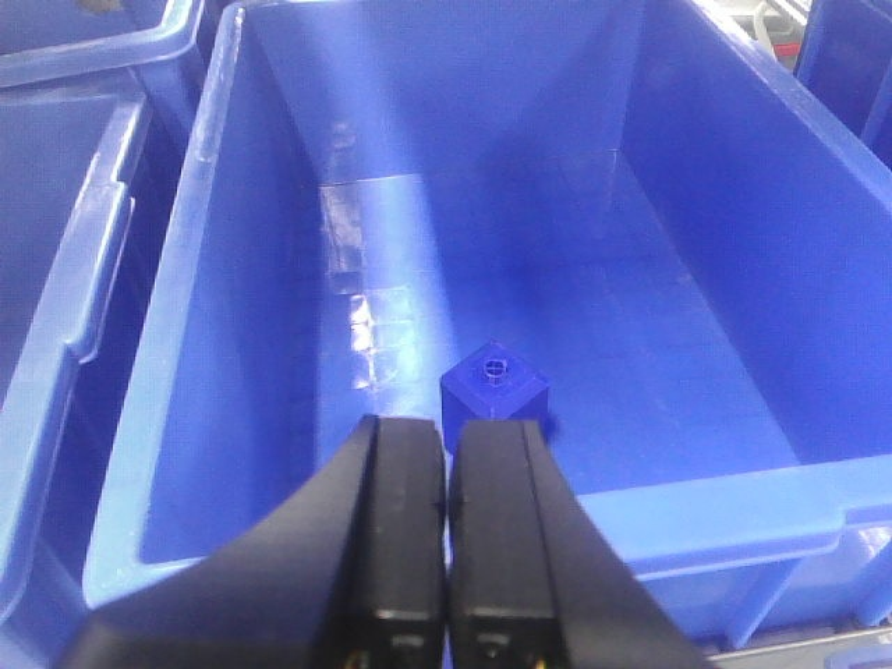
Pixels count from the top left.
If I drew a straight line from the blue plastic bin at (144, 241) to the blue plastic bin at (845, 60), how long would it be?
Approximately 52 centimeters
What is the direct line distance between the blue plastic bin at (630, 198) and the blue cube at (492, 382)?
Approximately 29 centimeters
